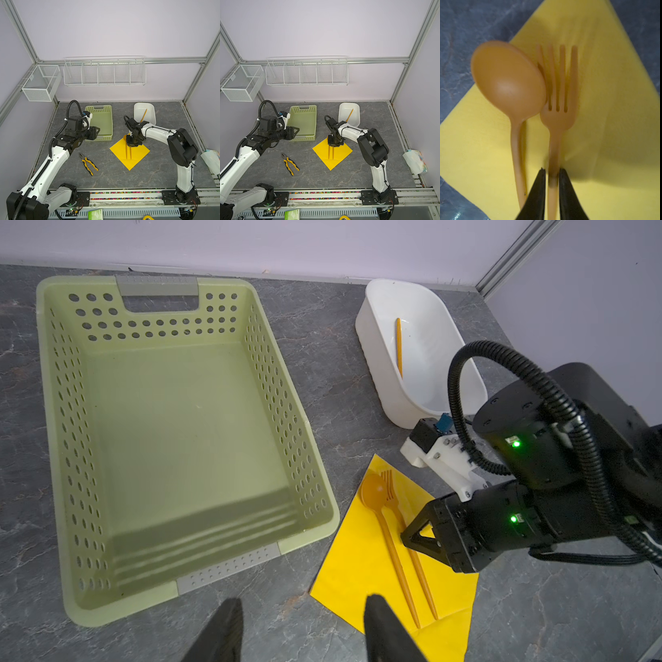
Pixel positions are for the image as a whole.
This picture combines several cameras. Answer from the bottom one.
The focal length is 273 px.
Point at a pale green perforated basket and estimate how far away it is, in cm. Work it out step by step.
Location: (309, 455)
Edge pixels: (174, 279), (203, 585)
Span in the image = √((203 − 174)² + (585 − 279)²) = 307 px
True span ≈ 29.5 cm
Distance = focal length × true span / span in the image = 273 × 29.5 / 307 = 26.2 cm
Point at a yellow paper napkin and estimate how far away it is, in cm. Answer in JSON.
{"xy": [359, 576], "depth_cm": 32.4}
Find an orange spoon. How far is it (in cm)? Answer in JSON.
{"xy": [372, 489], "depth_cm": 36.1}
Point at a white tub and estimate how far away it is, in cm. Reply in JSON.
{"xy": [368, 337], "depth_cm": 43.9}
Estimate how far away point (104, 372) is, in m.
0.323
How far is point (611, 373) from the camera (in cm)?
54.8
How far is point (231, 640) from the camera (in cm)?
8.7
